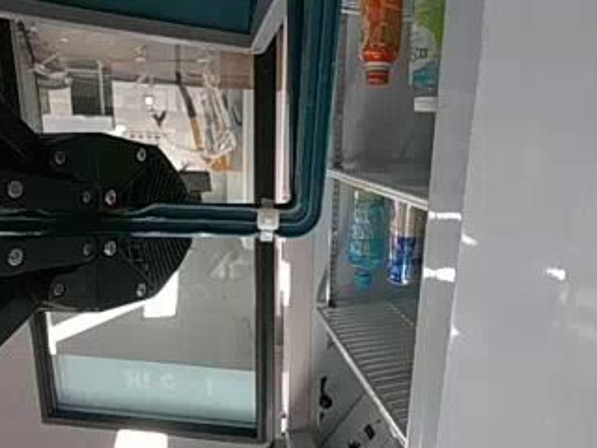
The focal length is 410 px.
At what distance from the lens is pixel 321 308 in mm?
815

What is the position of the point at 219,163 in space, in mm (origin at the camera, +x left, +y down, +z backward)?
(167, -129, -867)

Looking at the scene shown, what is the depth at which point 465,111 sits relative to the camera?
26.7 centimetres

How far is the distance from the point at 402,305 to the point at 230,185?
446 mm

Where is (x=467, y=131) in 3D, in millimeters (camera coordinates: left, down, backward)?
(-114, -62, -267)

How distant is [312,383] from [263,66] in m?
0.66

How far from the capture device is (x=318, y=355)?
85.0 centimetres

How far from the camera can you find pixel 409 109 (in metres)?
0.79

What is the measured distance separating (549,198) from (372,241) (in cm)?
43.0

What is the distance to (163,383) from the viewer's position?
3.014 ft

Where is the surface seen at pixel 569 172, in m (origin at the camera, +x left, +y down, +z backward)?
(-0.200, -0.038, -0.287)

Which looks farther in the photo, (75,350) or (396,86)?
(75,350)

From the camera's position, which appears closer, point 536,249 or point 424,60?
point 536,249

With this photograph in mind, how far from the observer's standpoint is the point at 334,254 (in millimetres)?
815

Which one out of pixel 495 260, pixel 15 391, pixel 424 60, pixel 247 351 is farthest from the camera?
pixel 15 391

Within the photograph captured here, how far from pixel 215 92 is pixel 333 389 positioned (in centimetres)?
67.3

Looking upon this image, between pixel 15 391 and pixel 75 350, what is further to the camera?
pixel 15 391

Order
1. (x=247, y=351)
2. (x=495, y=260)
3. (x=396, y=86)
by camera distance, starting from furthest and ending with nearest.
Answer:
(x=247, y=351), (x=396, y=86), (x=495, y=260)

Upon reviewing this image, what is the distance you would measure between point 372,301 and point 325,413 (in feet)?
0.87

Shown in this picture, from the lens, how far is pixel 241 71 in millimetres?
829

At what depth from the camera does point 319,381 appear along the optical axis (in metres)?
0.86

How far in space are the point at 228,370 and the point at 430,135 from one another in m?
0.66

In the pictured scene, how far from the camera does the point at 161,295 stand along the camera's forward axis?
0.88 metres
